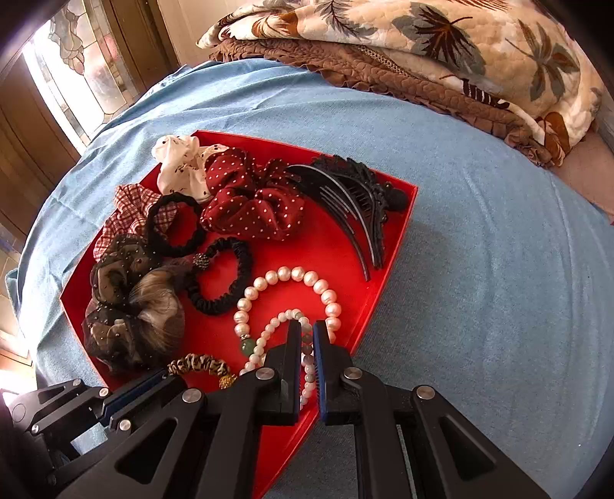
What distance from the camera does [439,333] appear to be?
13.8 centimetres

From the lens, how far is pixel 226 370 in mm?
129

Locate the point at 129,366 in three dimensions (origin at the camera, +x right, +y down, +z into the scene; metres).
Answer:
(-0.113, 0.066, 0.112)

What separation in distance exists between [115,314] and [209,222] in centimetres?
8.8

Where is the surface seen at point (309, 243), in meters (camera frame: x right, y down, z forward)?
(0.005, -0.015, 0.172)

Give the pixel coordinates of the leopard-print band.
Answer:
(200,363)

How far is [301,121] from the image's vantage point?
25.6 centimetres

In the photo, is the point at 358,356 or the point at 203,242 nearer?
the point at 358,356

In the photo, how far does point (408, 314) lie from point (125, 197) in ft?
0.809

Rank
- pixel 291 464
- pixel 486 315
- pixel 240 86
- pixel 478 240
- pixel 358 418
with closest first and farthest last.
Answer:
pixel 358 418 < pixel 291 464 < pixel 486 315 < pixel 478 240 < pixel 240 86

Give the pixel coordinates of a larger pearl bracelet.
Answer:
(292,275)

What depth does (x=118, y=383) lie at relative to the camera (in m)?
0.114

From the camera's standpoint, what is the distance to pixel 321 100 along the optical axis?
28.1 centimetres

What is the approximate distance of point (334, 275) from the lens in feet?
0.524

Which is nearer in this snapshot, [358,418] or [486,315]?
[358,418]

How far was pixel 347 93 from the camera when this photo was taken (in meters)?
0.296

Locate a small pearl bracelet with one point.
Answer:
(269, 330)

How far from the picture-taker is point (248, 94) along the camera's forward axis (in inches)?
12.20

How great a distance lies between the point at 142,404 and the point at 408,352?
0.526ft

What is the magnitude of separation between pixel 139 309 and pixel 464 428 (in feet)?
0.573
